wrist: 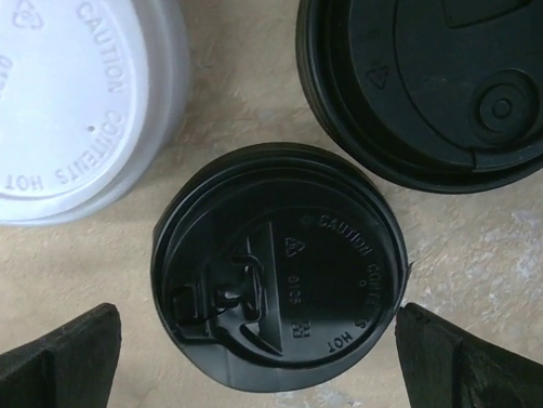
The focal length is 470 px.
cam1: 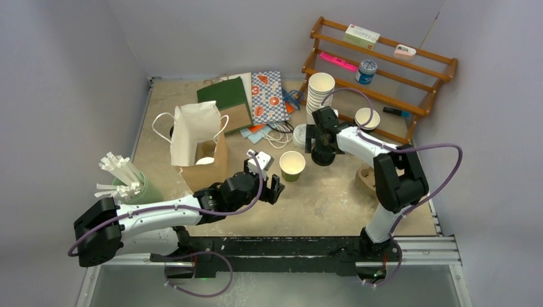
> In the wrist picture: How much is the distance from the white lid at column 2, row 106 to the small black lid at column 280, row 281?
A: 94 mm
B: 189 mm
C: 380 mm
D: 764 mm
A
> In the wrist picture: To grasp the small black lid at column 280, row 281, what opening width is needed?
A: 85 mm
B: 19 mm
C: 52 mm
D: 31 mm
A
